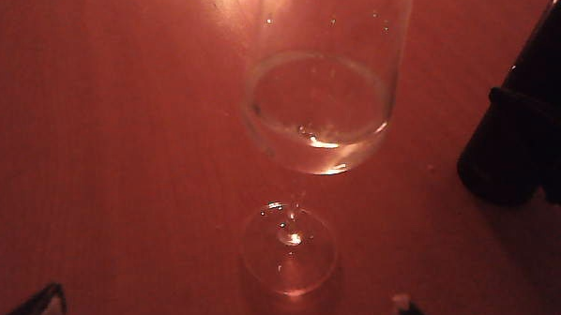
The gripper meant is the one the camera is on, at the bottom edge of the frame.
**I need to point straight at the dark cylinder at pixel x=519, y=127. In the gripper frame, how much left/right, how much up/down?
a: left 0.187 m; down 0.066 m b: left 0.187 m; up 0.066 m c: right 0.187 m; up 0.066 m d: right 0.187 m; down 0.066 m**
d

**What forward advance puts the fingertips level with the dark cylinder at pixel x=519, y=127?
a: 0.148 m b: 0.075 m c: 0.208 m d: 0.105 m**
c

